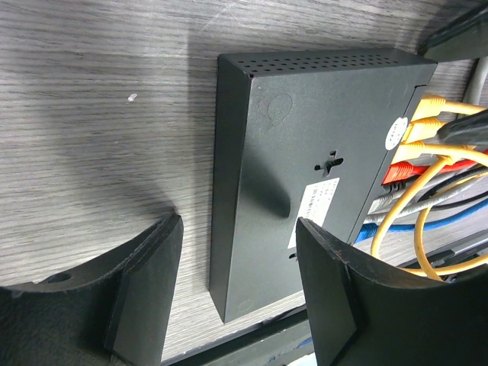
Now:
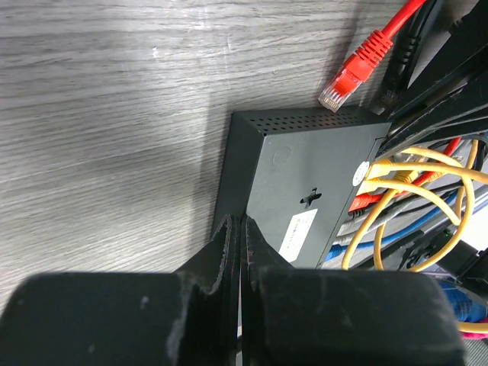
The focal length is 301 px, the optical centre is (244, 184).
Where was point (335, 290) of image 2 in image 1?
on the gripper
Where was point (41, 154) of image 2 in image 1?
[207, 37]
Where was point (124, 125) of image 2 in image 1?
[277, 30]
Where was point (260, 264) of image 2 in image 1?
on the gripper
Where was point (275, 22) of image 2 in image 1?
out of view
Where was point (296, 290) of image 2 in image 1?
on the gripper
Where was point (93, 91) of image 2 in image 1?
out of view
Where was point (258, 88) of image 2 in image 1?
[386, 31]
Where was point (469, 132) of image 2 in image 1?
out of view
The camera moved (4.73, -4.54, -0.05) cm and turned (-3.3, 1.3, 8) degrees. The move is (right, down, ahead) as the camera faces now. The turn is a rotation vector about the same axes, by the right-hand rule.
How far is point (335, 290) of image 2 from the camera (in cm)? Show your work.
Same point in image 1: it moves with the camera, so can't triangulate
Estimated depth ≈ 3.2 cm
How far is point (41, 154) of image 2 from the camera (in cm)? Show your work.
Same point in image 1: (207, 37)
Lens distortion: small
With the camera's turn undone = (207, 37) rotated by (3.3, -1.3, -8) degrees = (177, 22)
Parallax in x = 177 - 41 = 136 px
Pixels from centre = 177 - 244 = -67 px
Depth = (focal length * move right - pixels from centre * move ahead) / parallax = (301 * 4.73 - (-67) * (-0.05)) / 136 = (1423.73 - 3.35) / 136 = 1420.38 / 136 = 10.4 cm
